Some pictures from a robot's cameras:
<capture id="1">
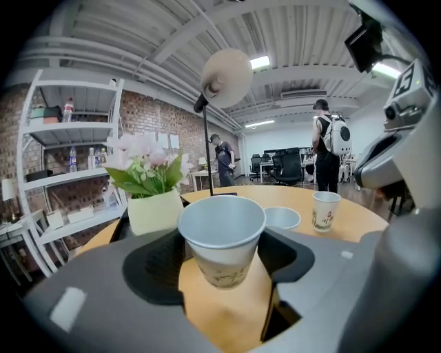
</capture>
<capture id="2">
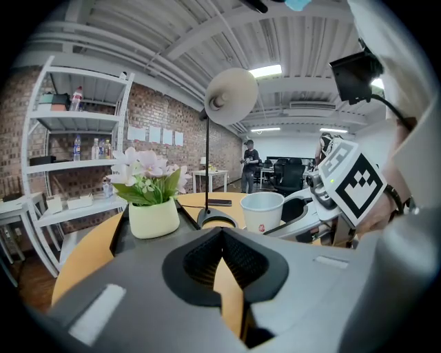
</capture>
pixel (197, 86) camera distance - 1.7 meters
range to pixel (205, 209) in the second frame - 0.5 meters
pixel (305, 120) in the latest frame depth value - 3.1 meters
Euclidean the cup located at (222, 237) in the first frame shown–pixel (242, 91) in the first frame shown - 0.4 meters
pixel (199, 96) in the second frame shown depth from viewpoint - 2.0 meters
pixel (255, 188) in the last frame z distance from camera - 3.9 meters
